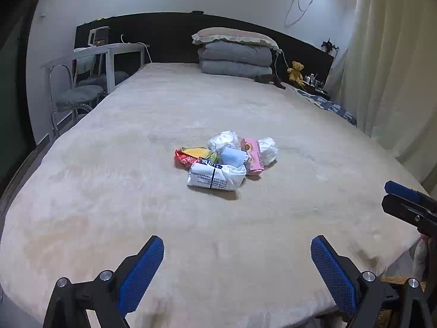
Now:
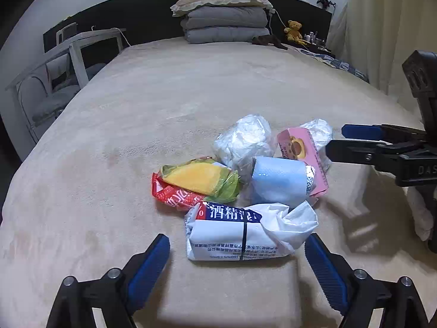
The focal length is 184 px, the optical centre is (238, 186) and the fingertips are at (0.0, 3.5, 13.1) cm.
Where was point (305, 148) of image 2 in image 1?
[252, 148]
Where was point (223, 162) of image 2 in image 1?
[211, 149]
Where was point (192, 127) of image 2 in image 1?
[198, 134]
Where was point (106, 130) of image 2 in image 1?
[145, 125]
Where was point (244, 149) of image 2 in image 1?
[221, 144]
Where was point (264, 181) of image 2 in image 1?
[226, 156]
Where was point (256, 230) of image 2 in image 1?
[218, 171]
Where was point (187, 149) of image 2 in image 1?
[194, 143]
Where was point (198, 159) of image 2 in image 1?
[199, 147]
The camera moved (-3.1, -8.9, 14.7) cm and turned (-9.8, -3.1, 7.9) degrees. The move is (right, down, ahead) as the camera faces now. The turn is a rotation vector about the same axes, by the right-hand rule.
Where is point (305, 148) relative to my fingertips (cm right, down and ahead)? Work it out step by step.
Same point in image 1: (252, 148)
Lens distortion: too large to triangulate
Estimated depth ≈ 15.1 cm
Right of the camera ≈ 5.8 cm
Down from the camera ≈ -3.4 cm
Offset = (right, down, depth) - fingertips = (5.8, -3.4, 15.1) - (0.0, 3.5, 13.1) = (5.8, -6.9, 2.0) cm
Between the fingers? no
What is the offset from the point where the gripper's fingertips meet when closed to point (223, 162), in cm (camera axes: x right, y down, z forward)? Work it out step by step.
Same point in image 1: (211, 149)
Lens distortion: small
Without the rotation = (211, 149) rotated by (9.8, 3.1, -7.9) degrees = (213, 119)
Disparity in y = 119 - 162 = -43 px
Pixels from centre = 119 - 186 = -67 px
Depth = (focal length · move down - pixels from centre · move ahead) / disparity = (184 · (-8.9) - (-67) · 14.7) / (-43) = (-1637.6 - (-984.9)) / (-43) = -652.7 / (-43) = 15.2 cm
Right of the camera = (x - centre x) · depth / focal length = (223 - 238) · 15.2 / 184 = -1.2 cm
Down from the camera = (y - centre y) · depth / focal length = (162 - 186) · 15.2 / 184 = -2.0 cm
Offset = (right, down, depth) - fingertips = (-1.2, -2.0, 15.2) - (0.0, 3.5, 13.1) = (-1.2, -5.5, 2.1) cm
Between the fingers? no
